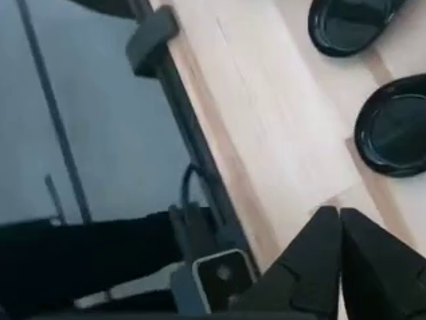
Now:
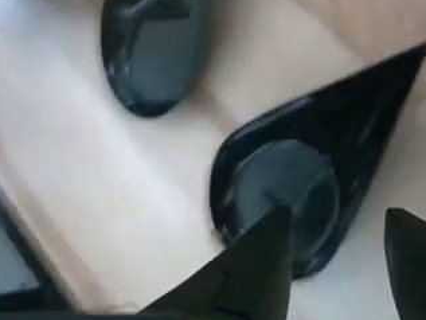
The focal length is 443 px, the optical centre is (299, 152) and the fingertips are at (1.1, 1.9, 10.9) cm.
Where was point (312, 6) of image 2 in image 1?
out of view
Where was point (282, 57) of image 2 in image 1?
out of view
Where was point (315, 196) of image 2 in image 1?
out of view
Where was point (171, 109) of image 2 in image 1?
[347, 56]
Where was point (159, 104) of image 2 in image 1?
[338, 51]
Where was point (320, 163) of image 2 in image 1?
out of view
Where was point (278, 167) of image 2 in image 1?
[410, 110]
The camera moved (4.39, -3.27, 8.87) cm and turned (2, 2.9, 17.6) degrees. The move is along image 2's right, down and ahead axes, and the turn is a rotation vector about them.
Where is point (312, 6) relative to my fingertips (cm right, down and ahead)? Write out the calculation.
In image 1: out of view, so can't triangulate
Estimated depth ≈ 12.5 cm
Right of the camera = (x − centre x) × depth / focal length = (312 − 299) × 12.5 / 443 = 0.4 cm
Down from the camera = (y − centre y) × depth / focal length = (6 − 152) × 12.5 / 443 = -4.1 cm
From the fingertips = (right, down, depth) − fingertips = (0.4, -4.1, 12.5) − (1.1, 1.9, 10.9) = (-0.7, -6.0, 1.6) cm
Between the fingers? no
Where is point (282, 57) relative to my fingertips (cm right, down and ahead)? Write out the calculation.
In image 1: out of view, so can't triangulate
Estimated depth ≈ 13.3 cm
Right of the camera = (x − centre x) × depth / focal length = (282 − 299) × 13.3 / 443 = -0.5 cm
Down from the camera = (y − centre y) × depth / focal length = (57 − 152) × 13.3 / 443 = -2.9 cm
From the fingertips = (right, down, depth) − fingertips = (-0.5, -2.9, 13.3) − (1.1, 1.9, 10.9) = (-1.6, -4.8, 2.4) cm
Between the fingers? no
